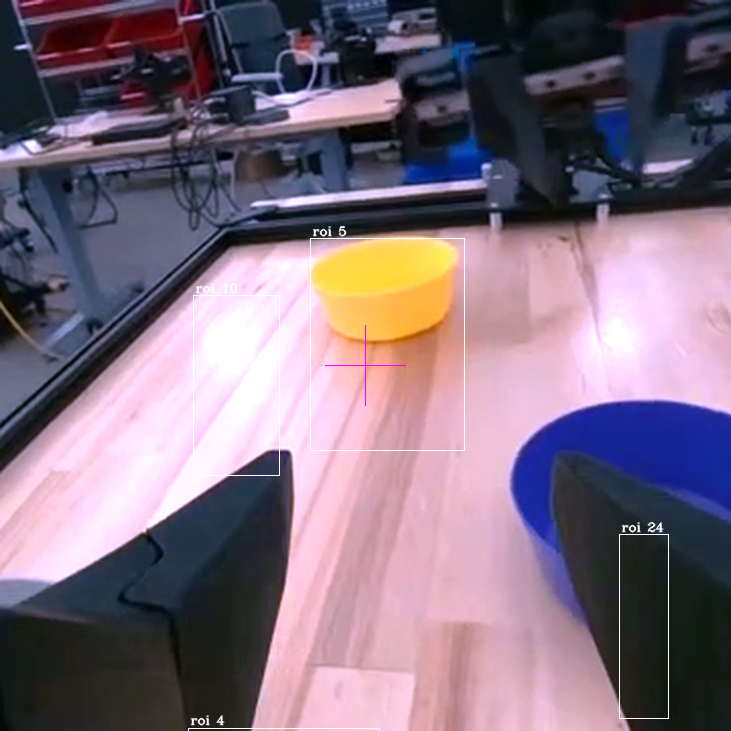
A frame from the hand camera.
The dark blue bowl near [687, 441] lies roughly 24 centimeters from the fingertips.
